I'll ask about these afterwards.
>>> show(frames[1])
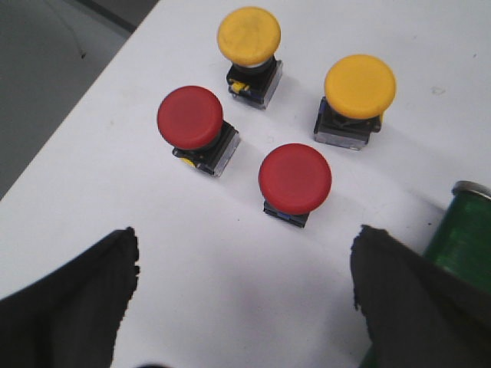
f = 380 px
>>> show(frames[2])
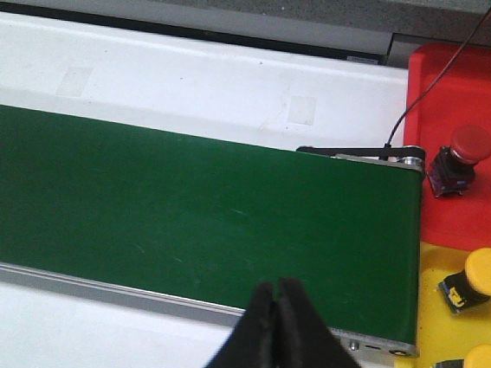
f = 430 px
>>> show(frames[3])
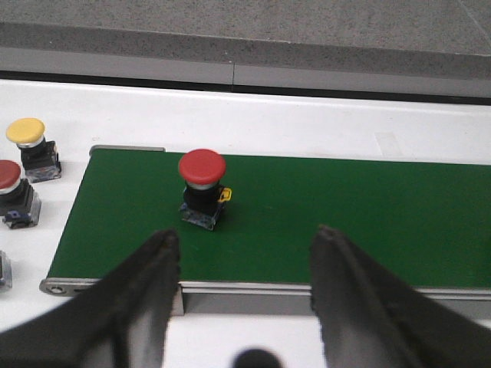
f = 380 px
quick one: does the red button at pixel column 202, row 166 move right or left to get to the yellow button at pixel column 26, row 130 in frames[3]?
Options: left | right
left

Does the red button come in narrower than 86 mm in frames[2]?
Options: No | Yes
Yes

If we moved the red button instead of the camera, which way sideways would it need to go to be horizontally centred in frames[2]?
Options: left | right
left

